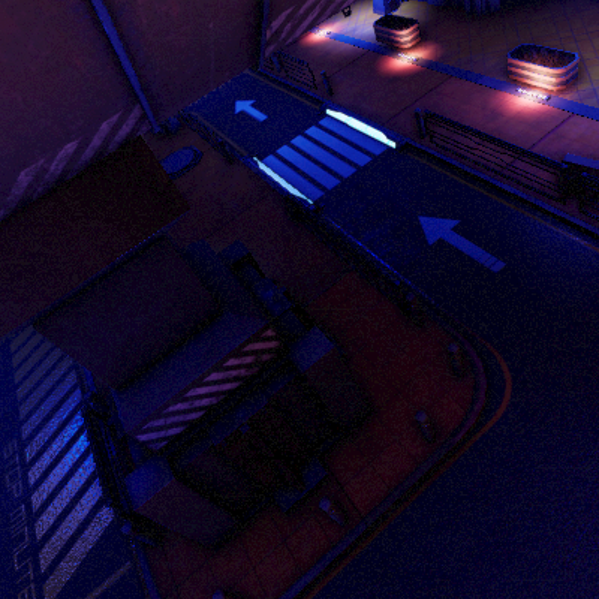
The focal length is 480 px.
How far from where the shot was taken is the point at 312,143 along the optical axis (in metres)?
17.5

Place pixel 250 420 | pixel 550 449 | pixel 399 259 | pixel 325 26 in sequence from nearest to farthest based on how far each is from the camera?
pixel 250 420
pixel 550 449
pixel 399 259
pixel 325 26

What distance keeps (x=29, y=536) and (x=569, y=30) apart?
2226 centimetres

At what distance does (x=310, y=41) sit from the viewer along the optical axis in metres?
22.6

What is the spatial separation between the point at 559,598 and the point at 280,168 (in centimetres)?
1403

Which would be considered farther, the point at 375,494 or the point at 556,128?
the point at 556,128

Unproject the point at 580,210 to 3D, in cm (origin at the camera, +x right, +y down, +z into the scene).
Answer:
(697, -225, 1137)

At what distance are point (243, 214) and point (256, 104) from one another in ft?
25.4

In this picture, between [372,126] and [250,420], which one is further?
[372,126]

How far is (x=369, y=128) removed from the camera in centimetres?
1657

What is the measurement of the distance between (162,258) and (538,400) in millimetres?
7619

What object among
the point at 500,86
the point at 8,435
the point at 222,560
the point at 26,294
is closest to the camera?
the point at 26,294

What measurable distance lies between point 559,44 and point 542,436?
14.1 meters

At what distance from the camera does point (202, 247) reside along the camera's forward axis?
31.5 ft

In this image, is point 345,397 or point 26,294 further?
point 345,397

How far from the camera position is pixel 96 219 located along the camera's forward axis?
5.53 m

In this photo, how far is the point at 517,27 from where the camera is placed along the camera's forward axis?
56.1 ft

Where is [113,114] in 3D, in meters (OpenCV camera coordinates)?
(-1.78, -1.79, 4.45)

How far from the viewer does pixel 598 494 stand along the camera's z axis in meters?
8.43

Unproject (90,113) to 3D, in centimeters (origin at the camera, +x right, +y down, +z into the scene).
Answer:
(-187, -169, 419)

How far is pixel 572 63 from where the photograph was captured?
44.3ft

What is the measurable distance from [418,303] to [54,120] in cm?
923

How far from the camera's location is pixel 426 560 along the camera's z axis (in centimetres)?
886
